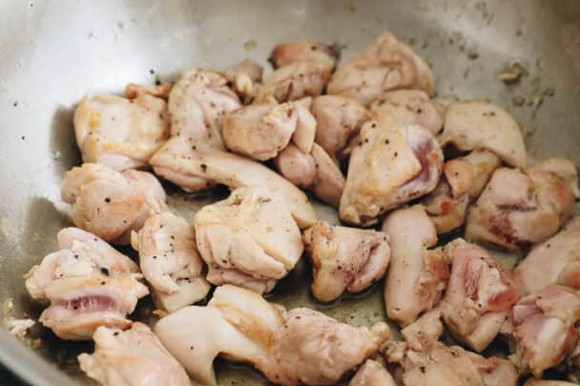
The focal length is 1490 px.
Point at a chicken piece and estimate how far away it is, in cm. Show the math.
Location: (228, 174)
Opposite edges: (155, 153), (312, 206)
Size in pixels = sqrt((312 - 155)^2 + (206 - 153)^2) = 166 px
Physical size ≈ 7.6 cm
Distance from the camera = focal length * physical size / size in pixels = 1490 * 7.6 / 166 = 68.2 cm
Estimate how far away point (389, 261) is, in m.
0.658
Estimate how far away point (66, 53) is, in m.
0.695
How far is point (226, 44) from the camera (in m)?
0.744
